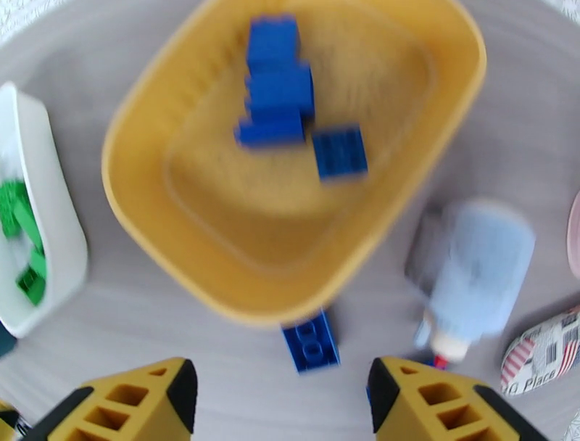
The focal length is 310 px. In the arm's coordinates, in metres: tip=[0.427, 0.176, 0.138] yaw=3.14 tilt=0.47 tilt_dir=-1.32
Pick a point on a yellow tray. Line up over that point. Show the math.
Yellow tray: pixel (138, 210)
Spot straight below the gripper: (308, 320)
Error right in the picture ≈ -0.103 m
Error up in the picture ≈ 0.056 m
Picture right, in the arm's axes = (cos(yaw), sin(yaw)) = (cos(3.14), sin(3.14)) = (-1.000, 0.002)
Picture up, in the arm's axes = (-sin(yaw), cos(yaw)) = (-0.002, -1.000)
Move = error right × picture right + error up × picture up = -0.103 × (-1.000, 0.002) + 0.056 × (-0.002, -1.000) = (0.103, -0.056) m
Target = tip + move = (0.427, 0.176) + (0.103, -0.056) = (0.530, 0.120) m
Length of the move = √(0.103² + (-0.056)²) = 0.117 m
Lined up before the move (within 0.02 m)? 0.117 ≥ 0.02, so no
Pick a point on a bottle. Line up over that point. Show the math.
Bottle: pixel (478, 275)
Spot straight below the gripper: (308, 320)
Error right in the picture ≈ 0.083 m
Error up in the picture ≈ 0.022 m
Picture right, in the arm's axes = (cos(yaw), sin(yaw)) = (cos(3.14), sin(3.14)) = (-1.000, 0.002)
Picture up, in the arm's axes = (-sin(yaw), cos(yaw)) = (-0.002, -1.000)
Move = error right × picture right + error up × picture up = 0.083 × (-1.000, 0.002) + 0.022 × (-0.002, -1.000) = (-0.083, -0.022) m
Target = tip + move = (0.427, 0.176) + (-0.083, -0.022) = (0.344, 0.154) m
Length of the move = √((-0.083)² + (-0.022)²) = 0.086 m
Lined up before the move (within 0.02 m)? 0.086 ≥ 0.02, so no
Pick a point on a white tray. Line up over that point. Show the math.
White tray: pixel (59, 240)
Spot straight below the gripper: (308, 320)
Error right in the picture ≈ -0.194 m
Error up in the picture ≈ 0.036 m
Picture right, in the arm's axes = (cos(yaw), sin(yaw)) = (cos(3.14), sin(3.14)) = (-1.000, 0.002)
Picture up, in the arm's axes = (-sin(yaw), cos(yaw)) = (-0.002, -1.000)
Move = error right × picture right + error up × picture up = -0.194 × (-1.000, 0.002) + 0.036 × (-0.002, -1.000) = (0.194, -0.036) m
Target = tip + move = (0.427, 0.176) + (0.194, -0.036) = (0.621, 0.140) m
Length of the move = √(0.194² + (-0.036)²) = 0.197 m
Lined up before the move (within 0.02 m)? 0.197 ≥ 0.02, so no
